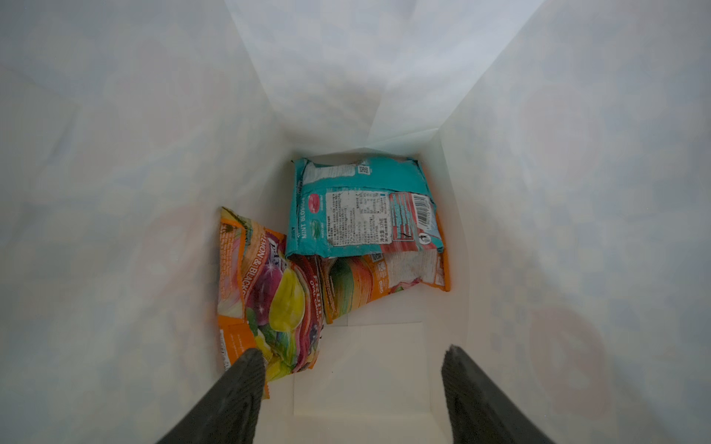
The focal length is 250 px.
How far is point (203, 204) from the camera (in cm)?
14.6
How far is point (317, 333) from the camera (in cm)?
22.1
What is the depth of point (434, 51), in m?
0.130
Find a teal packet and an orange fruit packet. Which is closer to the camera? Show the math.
Teal packet: pixel (361, 207), depth ≈ 22.6 cm
Orange fruit packet: pixel (269, 299), depth ≈ 18.7 cm
Comparison: 18.7 < 22.6
Closer: orange fruit packet
